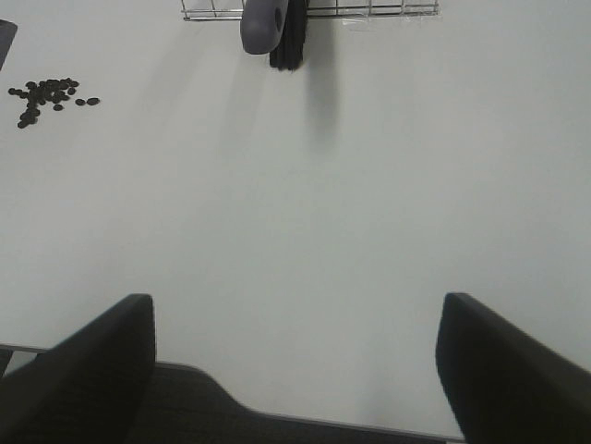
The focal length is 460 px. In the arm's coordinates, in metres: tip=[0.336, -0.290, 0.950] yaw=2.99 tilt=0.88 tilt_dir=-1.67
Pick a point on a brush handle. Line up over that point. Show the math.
Brush handle: at (263, 16)
Where the gripper would land: (310, 414)
Offset right in the image: about -0.025 m
Offset up in the image: about 0.252 m
Image right, in the arm's axes = (cos(yaw), sin(yaw)) = (cos(2.99), sin(2.99)) = (-0.989, 0.151)
Image up, in the arm's axes = (-sin(yaw), cos(yaw)) = (-0.151, -0.989)
Move = offset right * image right + offset up * image up = -0.025 * (-0.989, 0.151) + 0.252 * (-0.151, -0.989) = (-0.013, -0.253) m
Goal = tip + move = (0.336, -0.290) + (-0.013, -0.253) = (0.323, -0.543) m
Distance to move = sqrt((-0.013)^2 + (-0.253)^2) = 0.253 m
Lined up before moving (within 0.02 m)? 0.253 >= 0.02, so no
